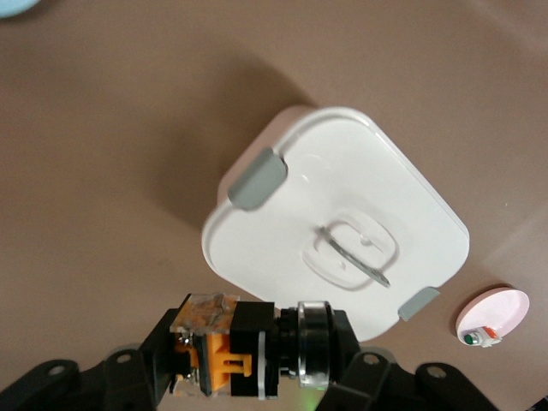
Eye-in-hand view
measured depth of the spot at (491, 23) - 46 cm.
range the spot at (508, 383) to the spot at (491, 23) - 105 cm.
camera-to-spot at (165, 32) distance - 38 cm.
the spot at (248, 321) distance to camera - 13 cm.
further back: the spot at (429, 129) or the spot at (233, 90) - The spot at (429, 129).
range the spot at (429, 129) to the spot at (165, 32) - 40 cm.
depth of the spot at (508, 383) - 101 cm.
